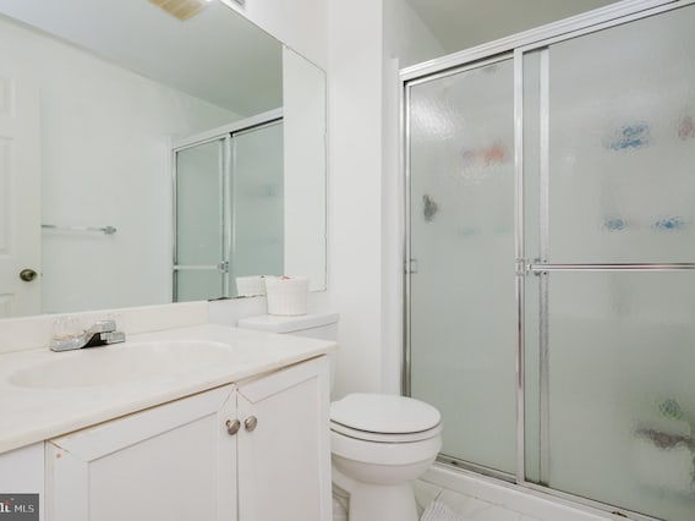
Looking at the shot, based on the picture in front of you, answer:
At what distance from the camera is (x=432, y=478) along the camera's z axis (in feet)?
5.79

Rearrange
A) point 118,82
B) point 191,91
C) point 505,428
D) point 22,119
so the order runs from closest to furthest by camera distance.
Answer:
point 22,119
point 118,82
point 191,91
point 505,428

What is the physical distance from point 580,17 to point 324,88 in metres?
1.14

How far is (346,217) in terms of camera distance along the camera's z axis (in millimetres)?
1958

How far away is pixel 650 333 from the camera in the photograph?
1.37 metres

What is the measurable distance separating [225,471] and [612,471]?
1.44 m

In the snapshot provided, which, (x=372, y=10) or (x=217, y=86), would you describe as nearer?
(x=217, y=86)

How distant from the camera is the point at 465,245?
69.2 inches

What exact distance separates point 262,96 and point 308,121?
0.31m

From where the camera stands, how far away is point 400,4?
1.99 metres

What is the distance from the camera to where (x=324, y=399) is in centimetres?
103

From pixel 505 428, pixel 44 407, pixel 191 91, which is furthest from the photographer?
pixel 505 428

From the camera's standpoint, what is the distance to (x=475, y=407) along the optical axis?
174 cm

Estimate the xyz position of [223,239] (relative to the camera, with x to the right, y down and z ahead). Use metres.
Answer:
(-0.49, -0.08, 1.50)

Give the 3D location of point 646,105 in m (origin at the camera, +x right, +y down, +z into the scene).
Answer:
(1.06, -0.55, 1.37)

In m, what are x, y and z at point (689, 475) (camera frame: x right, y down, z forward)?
(1.16, 0.73, 1.31)

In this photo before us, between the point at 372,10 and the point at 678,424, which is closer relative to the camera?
the point at 678,424

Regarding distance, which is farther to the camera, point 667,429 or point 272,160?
point 272,160

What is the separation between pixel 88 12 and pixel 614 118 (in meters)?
1.77

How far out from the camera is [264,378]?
0.87m

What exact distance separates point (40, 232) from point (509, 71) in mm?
1789

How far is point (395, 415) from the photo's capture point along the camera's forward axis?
4.35ft

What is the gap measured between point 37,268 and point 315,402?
814mm
